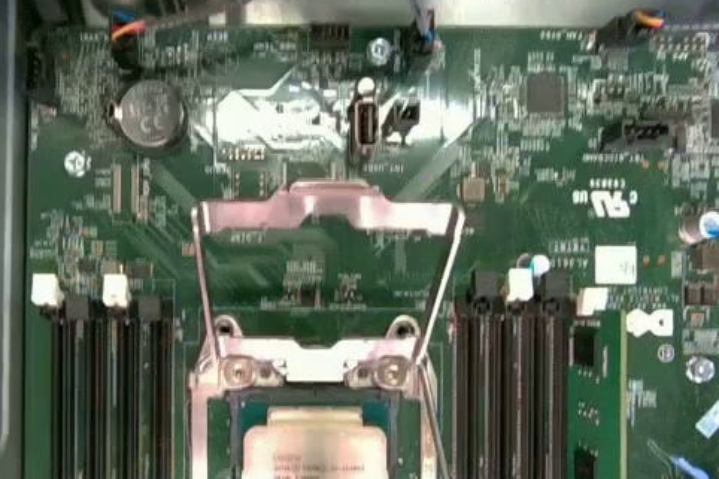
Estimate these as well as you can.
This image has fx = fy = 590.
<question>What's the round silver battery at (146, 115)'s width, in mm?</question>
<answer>The breadth of the round silver battery at (146, 115) is about 22 mm.</answer>
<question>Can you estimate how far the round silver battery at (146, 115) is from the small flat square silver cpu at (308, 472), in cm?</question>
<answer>The real-world distance between the small flat square silver cpu at (308, 472) and the round silver battery at (146, 115) is approximately 11.8 cm.</answer>
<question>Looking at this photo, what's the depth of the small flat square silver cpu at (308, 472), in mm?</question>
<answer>Looking through the camera, the small flat square silver cpu at (308, 472) is about 176 mm away.</answer>
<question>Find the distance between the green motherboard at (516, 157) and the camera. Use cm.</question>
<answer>From where the picture was taken, the green motherboard at (516, 157) is about 18.5 cm away.</answer>
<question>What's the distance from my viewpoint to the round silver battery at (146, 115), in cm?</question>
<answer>The round silver battery at (146, 115) lies at roughly 18.0 cm from the camera.</answer>
